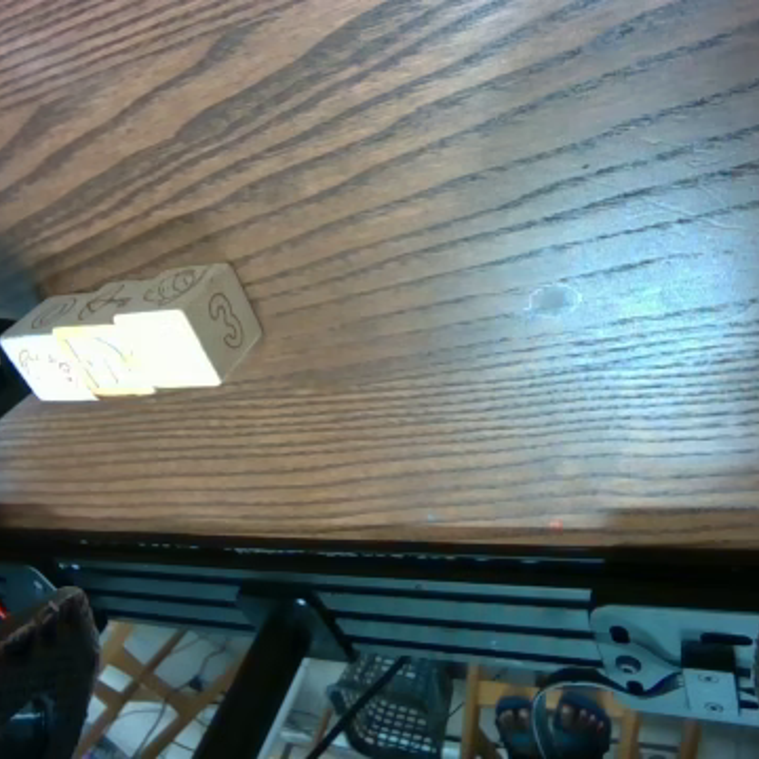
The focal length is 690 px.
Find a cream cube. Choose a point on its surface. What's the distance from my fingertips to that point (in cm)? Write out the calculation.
Where the fingertips would meet: pixel (420, 628), depth ≈ 9.5 cm
Cream cube: pixel (186, 323), depth ≈ 21.1 cm
Ahead = object depth − fingertip depth = 21.1 − 9.5 = 11.6 cm
Right of the fingertips ≈ -7.2 cm
Down from the fingertips ≈ -5.1 cm
Straight-line distance = √(ahead² + right² + down²) = √(11.6² + (-7.2)² + (-5.1)²) = 14.6 cm
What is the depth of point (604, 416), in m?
0.220
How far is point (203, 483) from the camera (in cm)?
31.9
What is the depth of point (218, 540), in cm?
34.5
